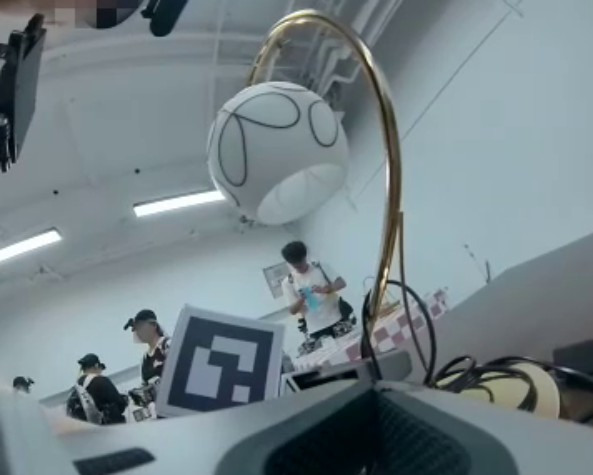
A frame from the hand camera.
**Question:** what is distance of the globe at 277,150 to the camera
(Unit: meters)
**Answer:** 0.187 m.

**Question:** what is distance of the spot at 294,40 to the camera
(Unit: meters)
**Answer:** 2.220 m.

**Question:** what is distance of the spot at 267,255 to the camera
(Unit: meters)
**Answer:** 4.419 m.

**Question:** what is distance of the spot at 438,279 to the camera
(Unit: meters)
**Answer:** 2.115 m.

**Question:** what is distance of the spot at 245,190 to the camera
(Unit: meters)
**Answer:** 0.205 m.

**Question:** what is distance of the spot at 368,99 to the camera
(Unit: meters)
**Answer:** 2.422 m.

